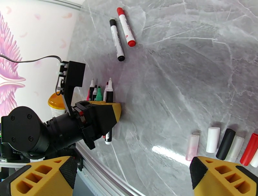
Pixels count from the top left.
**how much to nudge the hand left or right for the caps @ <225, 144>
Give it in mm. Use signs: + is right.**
108

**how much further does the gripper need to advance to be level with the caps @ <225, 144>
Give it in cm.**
2.9

